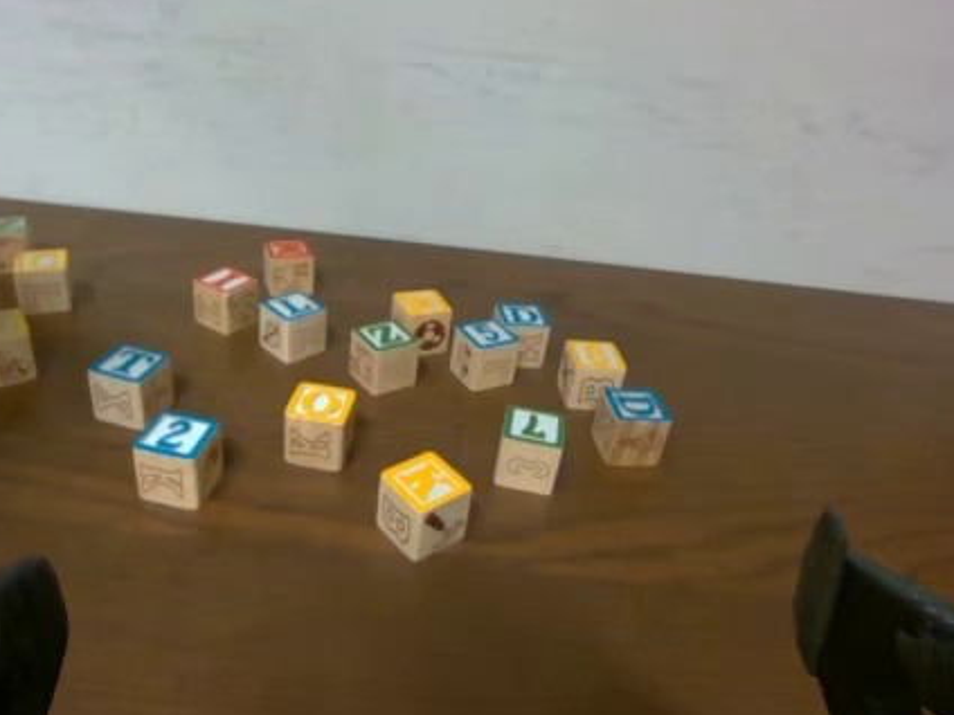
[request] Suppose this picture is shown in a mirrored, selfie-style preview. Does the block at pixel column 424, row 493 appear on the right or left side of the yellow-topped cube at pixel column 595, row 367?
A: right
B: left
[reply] A
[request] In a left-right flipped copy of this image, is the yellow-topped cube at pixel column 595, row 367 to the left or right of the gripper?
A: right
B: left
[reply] B
